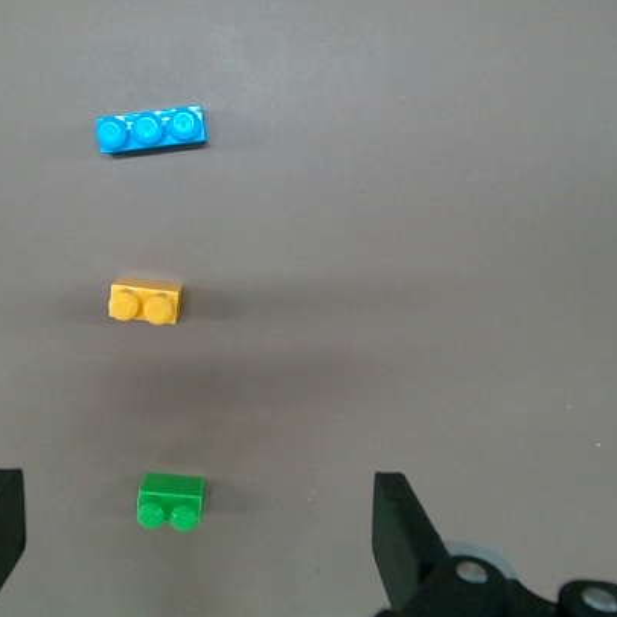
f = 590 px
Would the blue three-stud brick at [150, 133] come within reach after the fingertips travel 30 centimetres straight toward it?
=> no
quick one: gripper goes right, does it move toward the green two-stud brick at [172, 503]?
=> no
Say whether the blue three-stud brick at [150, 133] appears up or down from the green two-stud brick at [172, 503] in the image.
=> up
